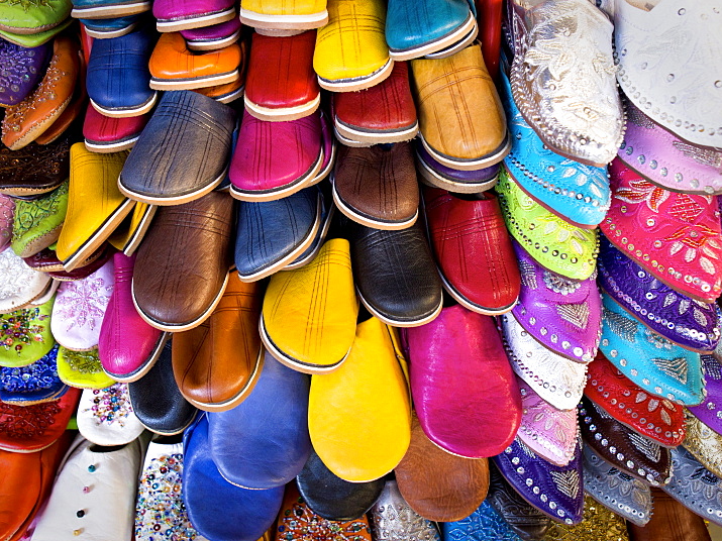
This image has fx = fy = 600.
> Given 0.9m, is the point at (352, 419) nearer the camera than that?
[A] Yes
[B] No
A
> What depth does the camera see the embroidered slipper at (634, 405) at?
[A] 0.492m
[B] 0.351m
A
> Can you tell how far the point at (226, 56) is from the camera?
[A] 0.832m
[B] 1.605m
[C] 3.097m
[D] 0.431m
D
> Estimate the distance between the camera and the point at (641, 363).
[A] 0.324m
[B] 0.662m
[C] 0.463m
C
> Range to the point at (156, 288)?
[A] 0.435m
[B] 0.238m
[C] 1.451m
[D] 0.795m
A
> Give me the direct distance from the point at (352, 419) to the embroidered slipper at (634, 405).
[A] 0.232m
[B] 0.392m
[C] 0.660m
[D] 1.113m
A
